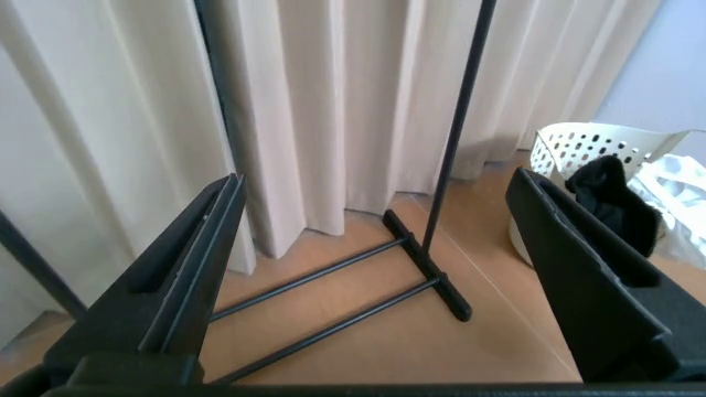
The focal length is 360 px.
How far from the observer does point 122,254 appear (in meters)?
0.808

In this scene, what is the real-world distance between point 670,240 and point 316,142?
81.5 centimetres

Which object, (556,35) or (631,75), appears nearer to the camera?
(556,35)

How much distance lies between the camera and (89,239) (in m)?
0.758

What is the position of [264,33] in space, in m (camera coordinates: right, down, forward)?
(-0.151, -0.293, 0.647)

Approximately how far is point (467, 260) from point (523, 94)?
0.566 m

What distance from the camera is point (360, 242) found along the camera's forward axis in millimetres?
1112

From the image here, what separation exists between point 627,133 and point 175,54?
45.39 inches

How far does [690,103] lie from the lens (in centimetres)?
115.0

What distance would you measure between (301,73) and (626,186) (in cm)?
72.1

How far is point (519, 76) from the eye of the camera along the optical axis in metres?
1.081

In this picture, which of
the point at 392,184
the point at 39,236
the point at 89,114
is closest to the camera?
the point at 89,114

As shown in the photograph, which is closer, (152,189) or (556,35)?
(152,189)

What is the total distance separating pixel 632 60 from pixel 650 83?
101 millimetres

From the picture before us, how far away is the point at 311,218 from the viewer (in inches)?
41.71

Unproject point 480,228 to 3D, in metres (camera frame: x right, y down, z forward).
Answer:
(0.423, 0.101, 1.162)

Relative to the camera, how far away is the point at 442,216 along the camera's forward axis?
1.195 m

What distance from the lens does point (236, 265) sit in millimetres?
975

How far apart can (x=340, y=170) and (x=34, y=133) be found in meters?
0.594

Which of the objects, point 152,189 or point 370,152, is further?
point 370,152

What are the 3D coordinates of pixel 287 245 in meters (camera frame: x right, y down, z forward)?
(-0.174, 0.136, 1.031)

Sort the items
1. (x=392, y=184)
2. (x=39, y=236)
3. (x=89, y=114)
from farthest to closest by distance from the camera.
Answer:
(x=392, y=184) → (x=39, y=236) → (x=89, y=114)

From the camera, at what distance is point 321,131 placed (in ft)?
2.723
